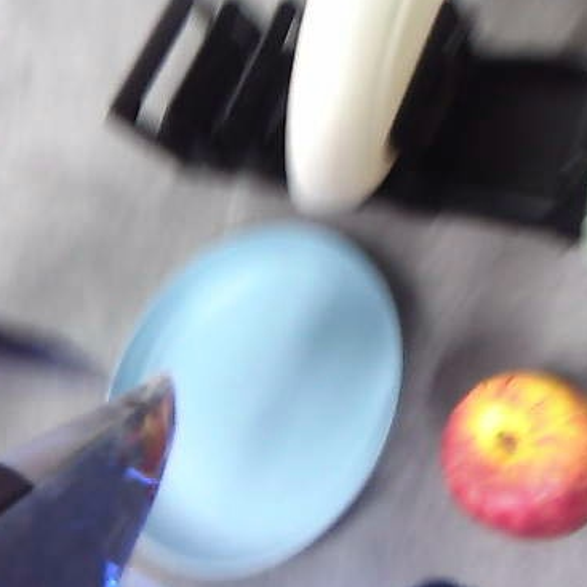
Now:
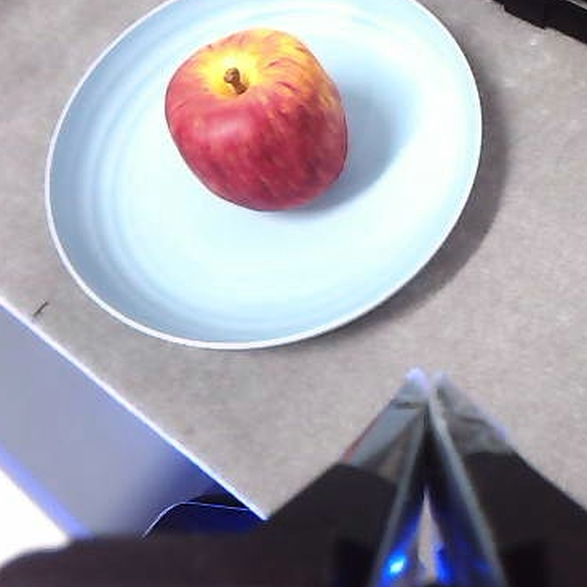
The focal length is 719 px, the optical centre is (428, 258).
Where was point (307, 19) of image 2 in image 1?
[262, 272]
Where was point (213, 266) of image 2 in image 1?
[238, 498]
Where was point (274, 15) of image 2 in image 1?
[237, 277]
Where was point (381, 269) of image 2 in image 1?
[357, 464]
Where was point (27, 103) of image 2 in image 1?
[87, 402]
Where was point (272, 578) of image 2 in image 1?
on the gripper
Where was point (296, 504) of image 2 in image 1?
on the gripper
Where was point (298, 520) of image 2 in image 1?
on the gripper
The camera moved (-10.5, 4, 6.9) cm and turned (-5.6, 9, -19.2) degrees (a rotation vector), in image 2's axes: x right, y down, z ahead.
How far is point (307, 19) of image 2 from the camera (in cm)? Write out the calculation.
In image 1: (262, 272)
Lens distortion: small
With the camera's turn undone = (262, 272) rotated by (5.6, -9, 19.2) degrees = (155, 124)
Shift in x = 155 - 307 = -152 px
Pixels from centre = 155 - 428 = -273 px
Depth = (focal length * move right - pixels from centre * move ahead) / shift = (719 * (-10.5) - (-273) * 6.9) / (-152) = (-7549.5 - (-1883.7)) / (-152) = -5665.8 / (-152) = 37.3 cm
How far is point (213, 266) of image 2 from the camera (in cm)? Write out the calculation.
In image 1: (238, 498)
Lens distortion: small
With the camera's turn undone = (238, 498) rotated by (5.6, -9, 19.2) degrees = (58, 339)
Shift in x = 58 - 213 = -155 px
Pixels from centre = 58 - 428 = -370 px
Depth = (focal length * move right - pixels from centre * move ahead) / shift = (719 * (-10.5) - (-370) * 6.9) / (-155) = (-7549.5 - (-2553)) / (-155) = -4996.5 / (-155) = 32.2 cm
